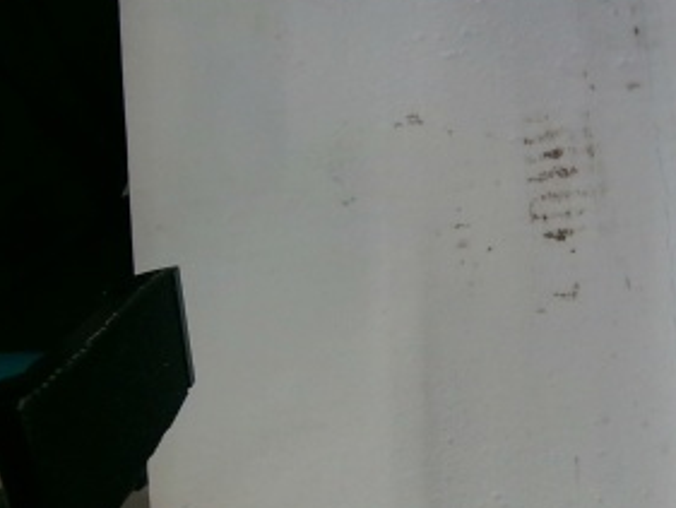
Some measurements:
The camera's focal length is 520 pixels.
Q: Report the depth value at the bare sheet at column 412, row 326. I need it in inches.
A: 11.4
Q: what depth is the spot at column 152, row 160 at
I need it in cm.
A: 30.4
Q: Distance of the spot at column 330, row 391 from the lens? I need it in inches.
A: 11.5
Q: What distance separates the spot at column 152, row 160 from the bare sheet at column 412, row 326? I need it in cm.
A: 17.4
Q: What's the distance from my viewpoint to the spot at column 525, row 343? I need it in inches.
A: 11.2
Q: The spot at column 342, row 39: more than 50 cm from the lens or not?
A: no
